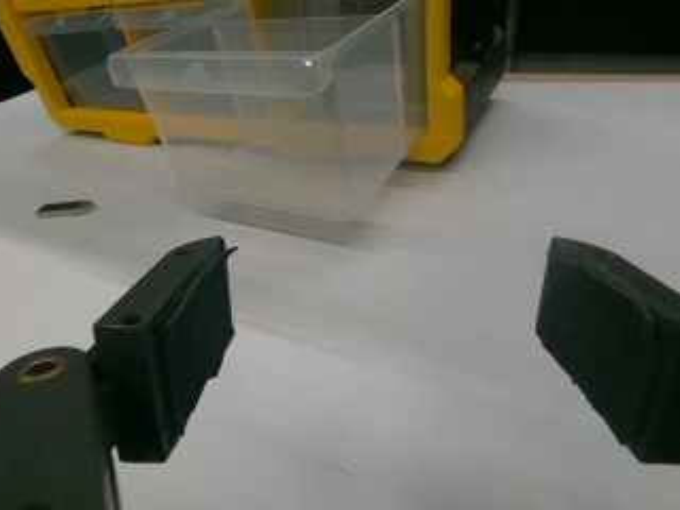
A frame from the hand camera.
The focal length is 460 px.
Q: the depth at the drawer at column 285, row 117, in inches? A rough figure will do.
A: Close to 8 inches.
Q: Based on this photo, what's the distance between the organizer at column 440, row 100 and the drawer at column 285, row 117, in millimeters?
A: 104 millimeters or so.
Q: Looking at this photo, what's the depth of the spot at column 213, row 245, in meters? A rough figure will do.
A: About 0.10 meters.
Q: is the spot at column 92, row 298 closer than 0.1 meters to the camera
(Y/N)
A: N
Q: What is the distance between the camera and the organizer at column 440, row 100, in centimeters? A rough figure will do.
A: Depth: 26 centimeters.
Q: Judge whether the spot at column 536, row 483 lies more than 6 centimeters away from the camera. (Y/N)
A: Y
